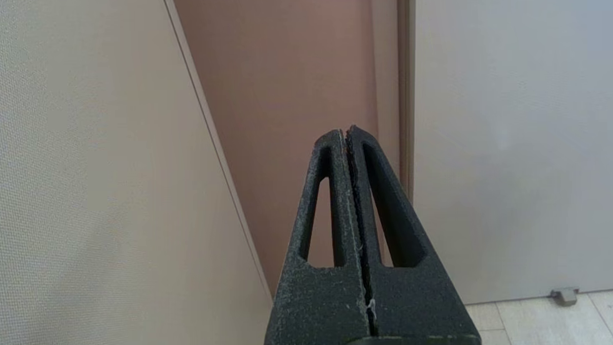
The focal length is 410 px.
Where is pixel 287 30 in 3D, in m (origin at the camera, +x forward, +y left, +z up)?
(0.569, 0.028, 0.200)

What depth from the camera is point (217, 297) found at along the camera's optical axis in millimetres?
478

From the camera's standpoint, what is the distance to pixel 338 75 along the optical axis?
0.60 m

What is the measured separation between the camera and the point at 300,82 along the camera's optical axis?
61.7cm

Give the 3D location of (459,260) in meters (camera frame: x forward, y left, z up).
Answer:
(0.792, -0.296, -0.170)

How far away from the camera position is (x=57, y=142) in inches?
9.75

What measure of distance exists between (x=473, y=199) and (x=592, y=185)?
192 millimetres

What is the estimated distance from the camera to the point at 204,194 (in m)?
0.48

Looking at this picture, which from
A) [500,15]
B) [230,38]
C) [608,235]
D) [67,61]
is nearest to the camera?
[67,61]

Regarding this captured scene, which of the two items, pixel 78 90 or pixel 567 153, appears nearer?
pixel 78 90

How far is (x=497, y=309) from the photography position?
85.7 centimetres

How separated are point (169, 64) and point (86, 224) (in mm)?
214

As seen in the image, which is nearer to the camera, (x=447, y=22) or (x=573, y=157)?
(x=447, y=22)

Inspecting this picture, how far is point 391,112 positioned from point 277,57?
0.19m

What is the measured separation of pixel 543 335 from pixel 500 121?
18.93 inches

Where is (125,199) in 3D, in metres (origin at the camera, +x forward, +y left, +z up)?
(0.312, 0.139, -0.020)

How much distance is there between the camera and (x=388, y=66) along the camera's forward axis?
573 mm

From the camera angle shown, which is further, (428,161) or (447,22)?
(428,161)

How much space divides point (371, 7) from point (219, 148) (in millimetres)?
280

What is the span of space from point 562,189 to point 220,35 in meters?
0.60

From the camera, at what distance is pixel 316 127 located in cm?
66.2

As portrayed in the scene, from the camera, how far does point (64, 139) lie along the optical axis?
253 mm

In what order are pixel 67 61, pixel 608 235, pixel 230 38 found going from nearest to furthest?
1. pixel 67 61
2. pixel 230 38
3. pixel 608 235
